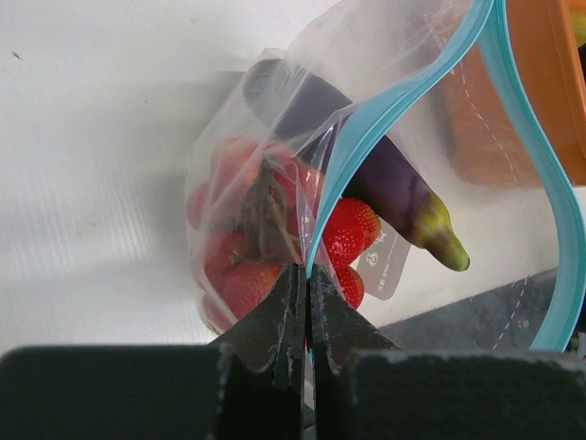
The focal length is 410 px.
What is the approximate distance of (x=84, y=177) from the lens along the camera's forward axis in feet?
1.029

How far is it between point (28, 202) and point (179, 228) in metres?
0.107

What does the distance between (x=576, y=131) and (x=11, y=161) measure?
0.431 meters

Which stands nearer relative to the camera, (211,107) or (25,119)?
(25,119)

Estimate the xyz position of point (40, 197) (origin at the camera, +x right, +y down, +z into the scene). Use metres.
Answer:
(-0.184, -0.016, 0.301)

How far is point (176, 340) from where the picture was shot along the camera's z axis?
33.4 cm

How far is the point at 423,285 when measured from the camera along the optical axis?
1.474 feet

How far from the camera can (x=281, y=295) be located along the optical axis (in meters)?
0.107

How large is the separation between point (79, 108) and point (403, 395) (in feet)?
1.138

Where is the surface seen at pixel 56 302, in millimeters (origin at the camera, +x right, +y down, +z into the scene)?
(-173, 60, 301)

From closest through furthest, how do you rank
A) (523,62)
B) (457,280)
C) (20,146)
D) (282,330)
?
(282,330), (20,146), (523,62), (457,280)

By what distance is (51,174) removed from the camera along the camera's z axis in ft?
1.000

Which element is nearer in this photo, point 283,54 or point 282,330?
point 282,330

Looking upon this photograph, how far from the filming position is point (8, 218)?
0.959 ft

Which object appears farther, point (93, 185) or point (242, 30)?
point (242, 30)

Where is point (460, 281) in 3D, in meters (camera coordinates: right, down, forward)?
(0.198, 0.074, 0.475)

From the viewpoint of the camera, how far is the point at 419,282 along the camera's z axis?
447 mm

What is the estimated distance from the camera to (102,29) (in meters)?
0.325

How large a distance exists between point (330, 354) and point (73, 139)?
0.309m

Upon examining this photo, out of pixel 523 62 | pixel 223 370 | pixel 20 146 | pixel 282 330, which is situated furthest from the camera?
pixel 523 62

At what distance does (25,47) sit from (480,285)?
0.510 metres

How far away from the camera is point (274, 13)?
15.30 inches

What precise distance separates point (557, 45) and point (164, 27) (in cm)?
32.0
